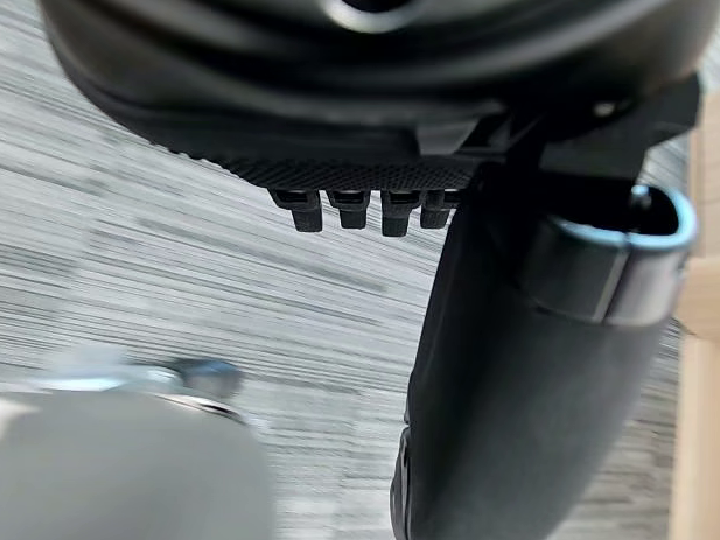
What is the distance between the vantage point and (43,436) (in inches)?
7.36

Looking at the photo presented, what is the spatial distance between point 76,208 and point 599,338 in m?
0.66

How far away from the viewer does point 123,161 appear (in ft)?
1.82

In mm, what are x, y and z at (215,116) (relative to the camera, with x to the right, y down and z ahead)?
(-18, -19, 46)

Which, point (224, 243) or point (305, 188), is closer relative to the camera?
point (305, 188)

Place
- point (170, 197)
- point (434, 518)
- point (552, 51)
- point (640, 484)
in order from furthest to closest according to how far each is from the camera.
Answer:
point (640, 484) > point (170, 197) > point (434, 518) > point (552, 51)

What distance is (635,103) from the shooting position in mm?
41

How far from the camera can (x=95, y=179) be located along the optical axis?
0.54 m

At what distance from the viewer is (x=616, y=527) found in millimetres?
820

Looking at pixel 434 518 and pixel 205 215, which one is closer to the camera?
pixel 434 518

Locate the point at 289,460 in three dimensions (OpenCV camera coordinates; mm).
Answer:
(-117, 319, 575)

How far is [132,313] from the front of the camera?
531 millimetres

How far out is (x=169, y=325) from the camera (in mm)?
544

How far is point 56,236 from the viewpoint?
0.52 meters

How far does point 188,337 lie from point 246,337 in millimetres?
85

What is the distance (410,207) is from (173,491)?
0.699 ft

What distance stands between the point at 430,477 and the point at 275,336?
56.5 centimetres

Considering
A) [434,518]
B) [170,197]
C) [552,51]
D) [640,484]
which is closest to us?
[552,51]

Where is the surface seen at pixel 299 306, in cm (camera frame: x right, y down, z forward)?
(-10.7, 6.4, 61.7)

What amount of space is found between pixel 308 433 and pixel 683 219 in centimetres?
63.3

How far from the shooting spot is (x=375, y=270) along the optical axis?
679 millimetres

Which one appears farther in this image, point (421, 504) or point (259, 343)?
point (259, 343)

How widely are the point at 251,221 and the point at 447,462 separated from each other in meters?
0.60
